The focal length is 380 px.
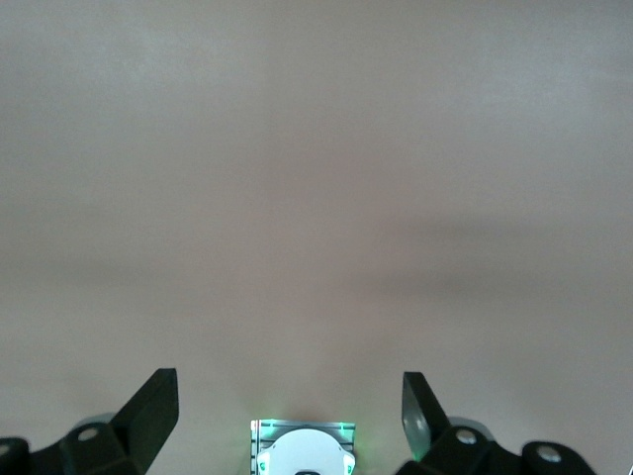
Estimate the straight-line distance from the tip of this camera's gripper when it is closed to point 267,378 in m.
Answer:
0.568

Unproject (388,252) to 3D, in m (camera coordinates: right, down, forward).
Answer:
(0.112, 0.022, 0.623)

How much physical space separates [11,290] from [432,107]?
73.2 cm

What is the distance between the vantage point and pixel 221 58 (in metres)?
0.528

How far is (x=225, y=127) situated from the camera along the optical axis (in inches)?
21.90

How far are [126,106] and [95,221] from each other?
0.607 ft

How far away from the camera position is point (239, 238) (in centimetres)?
60.9

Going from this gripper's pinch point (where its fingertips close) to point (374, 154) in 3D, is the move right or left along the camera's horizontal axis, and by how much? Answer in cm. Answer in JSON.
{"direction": "right", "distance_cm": 9.4}

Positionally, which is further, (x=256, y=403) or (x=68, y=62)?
(x=256, y=403)

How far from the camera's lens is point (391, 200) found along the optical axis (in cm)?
59.6

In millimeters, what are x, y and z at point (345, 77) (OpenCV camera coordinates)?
(38, -228, 540)

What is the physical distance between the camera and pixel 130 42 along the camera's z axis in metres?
0.517

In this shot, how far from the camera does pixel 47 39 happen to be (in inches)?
20.22

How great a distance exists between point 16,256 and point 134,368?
0.265 meters

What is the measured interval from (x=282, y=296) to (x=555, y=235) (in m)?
0.459

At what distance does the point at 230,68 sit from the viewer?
1.746 feet

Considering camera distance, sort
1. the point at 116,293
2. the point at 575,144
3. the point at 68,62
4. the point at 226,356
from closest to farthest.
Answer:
1. the point at 68,62
2. the point at 575,144
3. the point at 116,293
4. the point at 226,356

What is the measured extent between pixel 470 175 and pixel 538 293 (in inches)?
9.74

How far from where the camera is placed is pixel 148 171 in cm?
57.3

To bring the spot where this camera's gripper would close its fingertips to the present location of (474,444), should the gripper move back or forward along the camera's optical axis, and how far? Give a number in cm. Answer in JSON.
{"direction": "back", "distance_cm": 6.4}

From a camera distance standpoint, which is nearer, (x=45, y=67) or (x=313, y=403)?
(x=45, y=67)

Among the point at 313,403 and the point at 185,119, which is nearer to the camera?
the point at 185,119

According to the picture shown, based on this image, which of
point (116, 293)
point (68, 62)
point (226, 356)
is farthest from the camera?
point (226, 356)

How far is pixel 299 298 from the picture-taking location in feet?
2.113

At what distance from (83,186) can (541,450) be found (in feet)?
2.127

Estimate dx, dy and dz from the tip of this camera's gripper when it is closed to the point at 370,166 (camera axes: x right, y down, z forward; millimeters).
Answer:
(88, -169, 416)

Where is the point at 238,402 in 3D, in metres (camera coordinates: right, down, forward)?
(-0.149, 0.302, 0.706)
